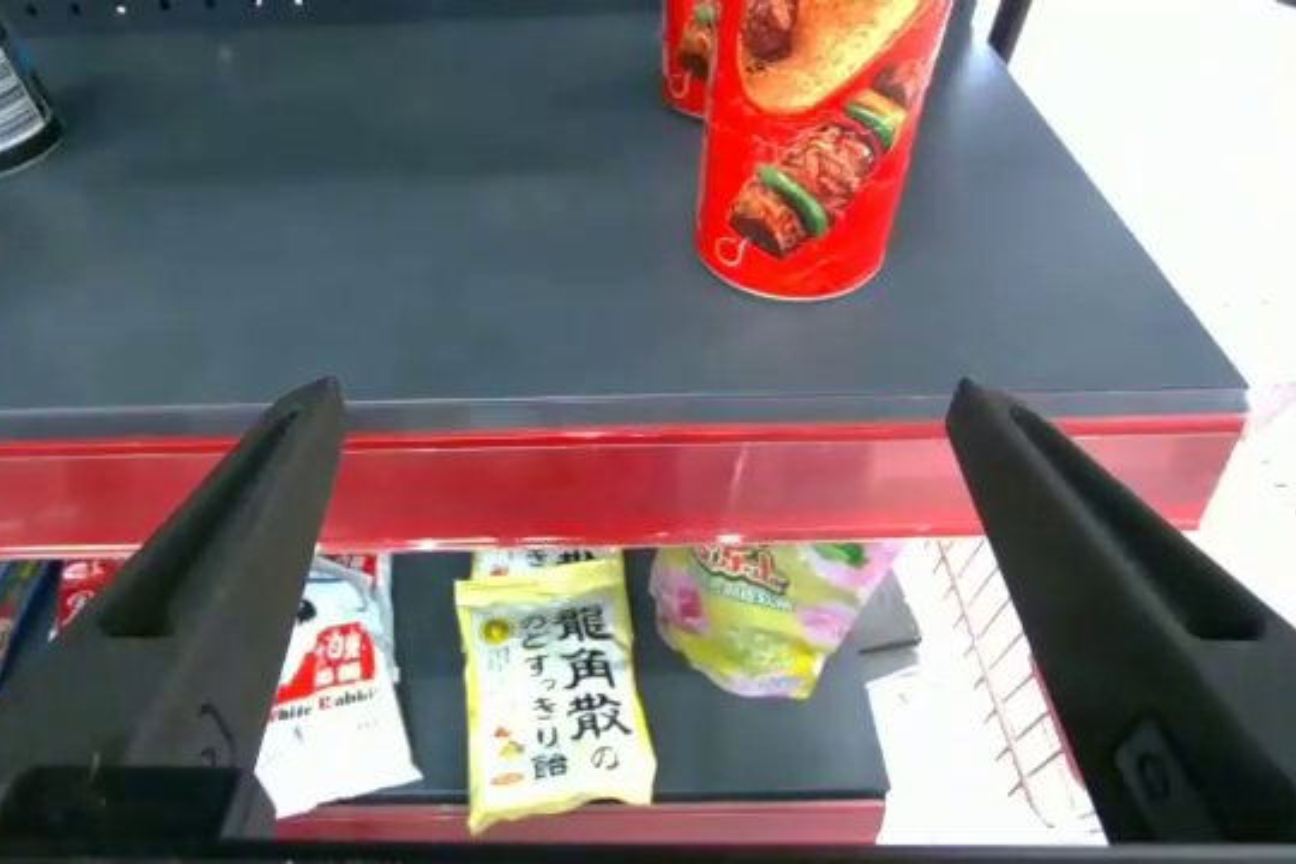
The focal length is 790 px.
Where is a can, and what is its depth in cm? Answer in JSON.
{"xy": [822, 70], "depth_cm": 22.7}
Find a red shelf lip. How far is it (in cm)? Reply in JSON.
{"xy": [764, 481], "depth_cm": 26.2}
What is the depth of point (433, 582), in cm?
70.1
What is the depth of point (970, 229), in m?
0.315
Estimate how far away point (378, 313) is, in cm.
28.2
